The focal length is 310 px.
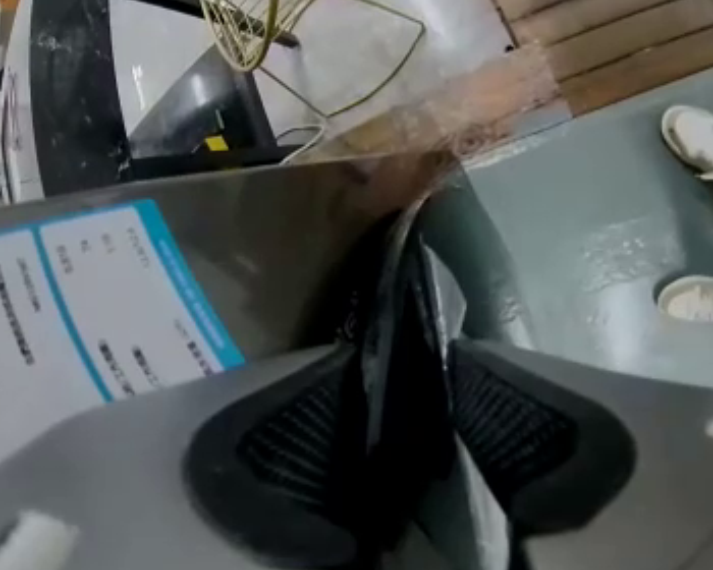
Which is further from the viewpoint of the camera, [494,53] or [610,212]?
[494,53]

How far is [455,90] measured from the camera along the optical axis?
506mm

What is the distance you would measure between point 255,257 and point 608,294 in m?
0.713

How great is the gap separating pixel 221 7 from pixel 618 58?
979 mm

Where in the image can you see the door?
[400,253]

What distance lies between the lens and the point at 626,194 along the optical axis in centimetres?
44.4

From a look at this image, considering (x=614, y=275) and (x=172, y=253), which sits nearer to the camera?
(x=172, y=253)

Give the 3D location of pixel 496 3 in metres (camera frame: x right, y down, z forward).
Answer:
(0.330, -0.667, 0.483)

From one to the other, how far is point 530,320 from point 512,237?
204 mm

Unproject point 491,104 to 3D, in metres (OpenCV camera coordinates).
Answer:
(0.264, -0.344, 0.488)

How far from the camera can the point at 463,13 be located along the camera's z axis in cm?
62.0

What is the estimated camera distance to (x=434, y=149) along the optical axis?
0.577 m

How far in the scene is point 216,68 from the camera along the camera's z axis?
0.684 m

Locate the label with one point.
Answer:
(7, 328)

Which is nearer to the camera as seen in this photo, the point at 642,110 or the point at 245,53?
the point at 642,110

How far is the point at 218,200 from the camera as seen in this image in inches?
4.45

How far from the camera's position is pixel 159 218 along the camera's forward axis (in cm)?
9.0

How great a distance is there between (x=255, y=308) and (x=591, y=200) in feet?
2.090

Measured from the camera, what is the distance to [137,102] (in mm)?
1485
